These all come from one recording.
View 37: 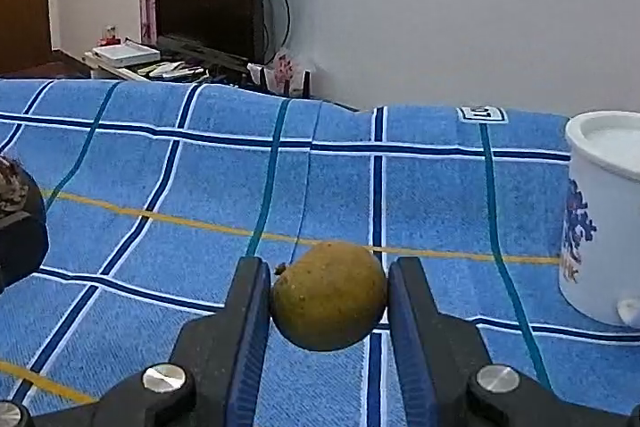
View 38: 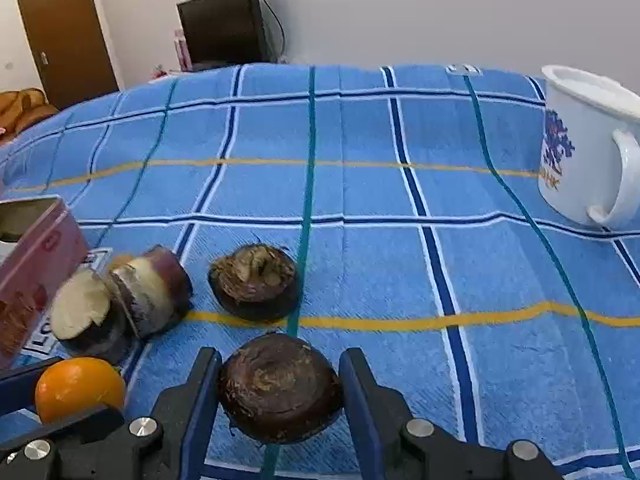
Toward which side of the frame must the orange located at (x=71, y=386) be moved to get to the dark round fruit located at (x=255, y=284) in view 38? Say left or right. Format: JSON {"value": "right"}
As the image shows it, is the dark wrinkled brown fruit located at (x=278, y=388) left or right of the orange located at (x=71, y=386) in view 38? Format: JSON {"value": "right"}
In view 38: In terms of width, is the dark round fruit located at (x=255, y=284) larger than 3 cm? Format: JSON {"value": true}
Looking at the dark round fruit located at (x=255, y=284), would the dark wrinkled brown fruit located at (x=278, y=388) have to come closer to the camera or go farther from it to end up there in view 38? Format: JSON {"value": "farther"}
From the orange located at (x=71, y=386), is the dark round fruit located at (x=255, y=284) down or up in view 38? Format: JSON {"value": "up"}
